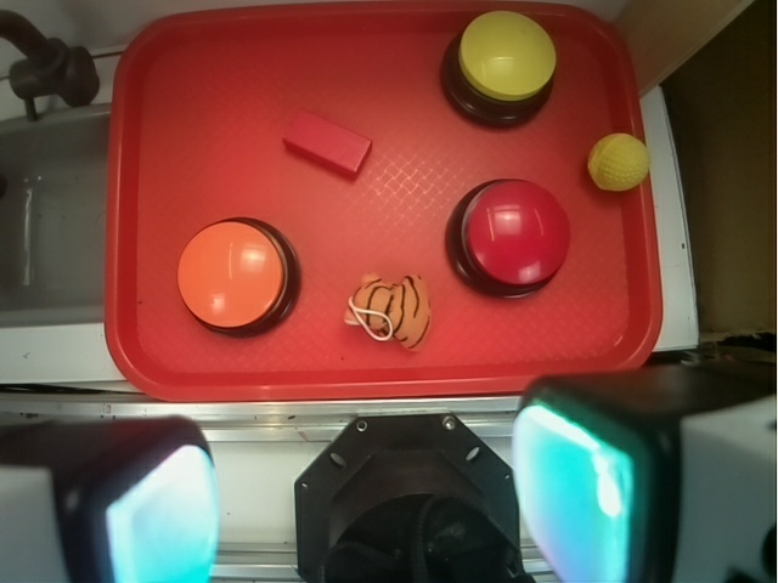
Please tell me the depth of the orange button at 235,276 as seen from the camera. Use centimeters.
26.5 centimeters

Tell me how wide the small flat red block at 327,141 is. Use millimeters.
31 millimeters

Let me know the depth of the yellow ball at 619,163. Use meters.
0.275 meters

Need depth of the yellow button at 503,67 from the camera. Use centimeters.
27.1 centimeters

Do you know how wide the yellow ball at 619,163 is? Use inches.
1.7 inches

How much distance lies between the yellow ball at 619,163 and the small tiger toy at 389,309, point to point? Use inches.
7.7 inches

